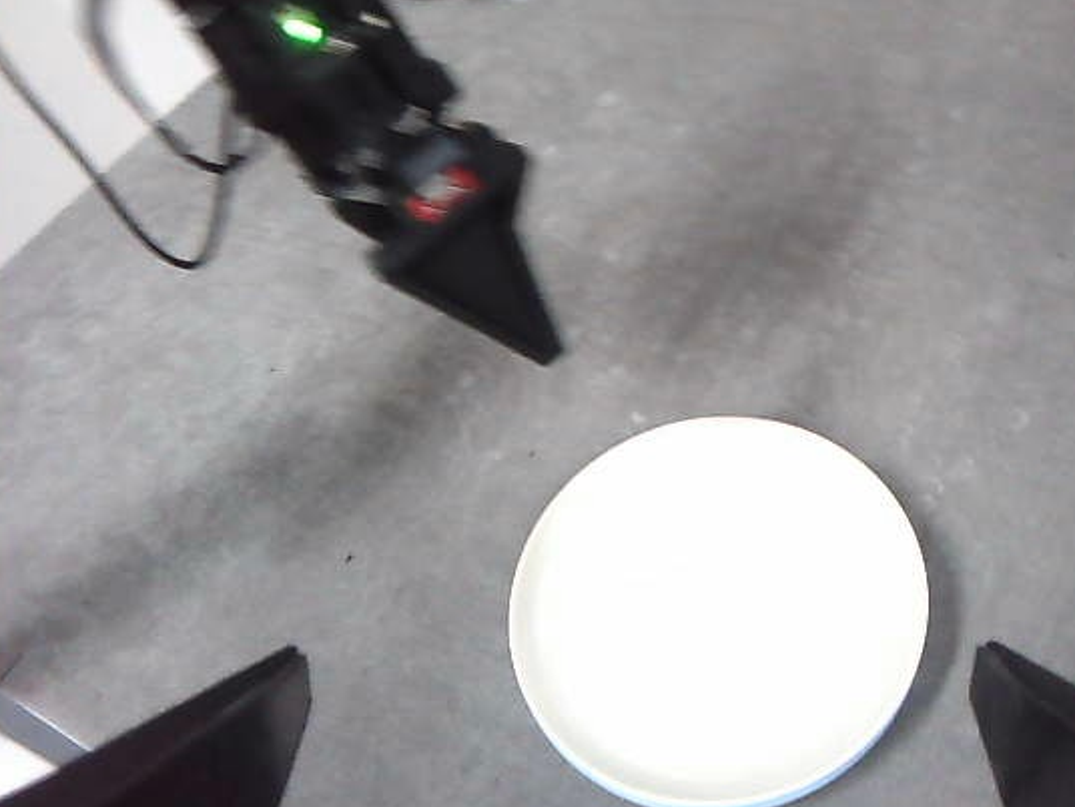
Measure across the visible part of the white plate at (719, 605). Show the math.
Physical size ≈ 20.2 cm
Edges: (510, 616), (925, 616)
Apparent size = 925 − 510 = 415 px
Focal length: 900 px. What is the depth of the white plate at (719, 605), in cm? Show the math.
Distance from the camera = focal length × physical size ÷ apparent size = 900 × 20.2 ÷ 415 = 43.8 cm
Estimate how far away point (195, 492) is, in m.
0.575
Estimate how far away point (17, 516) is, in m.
0.596
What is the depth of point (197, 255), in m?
0.711
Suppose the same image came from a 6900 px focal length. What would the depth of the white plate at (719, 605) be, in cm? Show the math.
Distance from the camera = focal length × physical size ÷ apparent size = 6900 × 20.2 ÷ 415 = 335.9 cm
